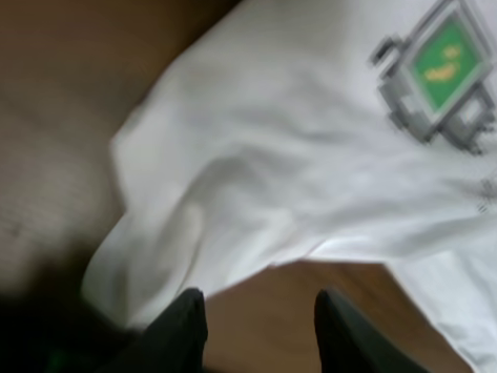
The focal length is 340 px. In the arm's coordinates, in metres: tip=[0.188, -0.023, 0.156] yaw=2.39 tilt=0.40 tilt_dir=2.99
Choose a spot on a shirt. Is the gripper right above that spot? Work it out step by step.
Shirt: pixel (322, 174)
Spot straight below the gripper: (182, 179)
Gap right in the picture ≈ 0.113 m
Gap up in the picture ≈ -0.002 m
Picture right, in the arm's axes = (cos(yaw), sin(yaw)) = (cos(2.39), sin(2.39)) = (-0.731, 0.683)
Picture up, in the arm's axes = (-sin(yaw), cos(yaw)) = (-0.683, -0.731)
Move = gap right × picture right + gap up × picture up = 0.113 × (-0.731, 0.683) + (-0.002) × (-0.683, -0.731) = (-0.081, 0.079) m
Target = tip + move = (0.188, -0.023) + (-0.081, 0.079) = (0.107, 0.056) m
Distance to move = √((-0.081)² + 0.079²) = 0.113 m
Lined up (within 0.02 m)? 0.113 ≥ 0.02, so no
